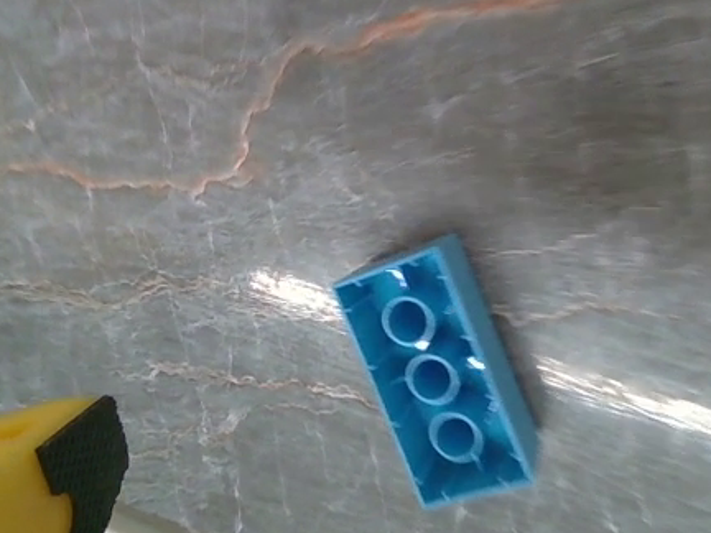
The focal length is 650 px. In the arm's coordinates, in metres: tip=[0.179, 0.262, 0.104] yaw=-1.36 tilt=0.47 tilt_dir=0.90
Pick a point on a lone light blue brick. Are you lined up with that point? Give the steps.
Lone light blue brick: pixel (435, 392)
Where the gripper would land: (525, 283)
Offset right in the picture ~ -0.020 m
Offset up in the picture ~ -0.025 m
Picture right, in the arm's axes = (cos(yaw), sin(yaw)) = (cos(-1.36), sin(-1.36)) = (0.209, -0.978)
Picture up, in the arm's axes = (-sin(yaw), cos(yaw)) = (0.978, 0.209)
Move = offset right * picture right + offset up * picture up = -0.020 * (0.209, -0.978) + (-0.025) * (0.978, 0.209) = (-0.029, 0.014) m
Goal = tip + move = (0.179, 0.262) + (-0.029, 0.014) = (0.150, 0.276) m
Distance to move = sqrt((-0.029)**2 + 0.014**2) = 0.032 m
Lined up (within 0.02 m)? 0.032 >= 0.02, so no
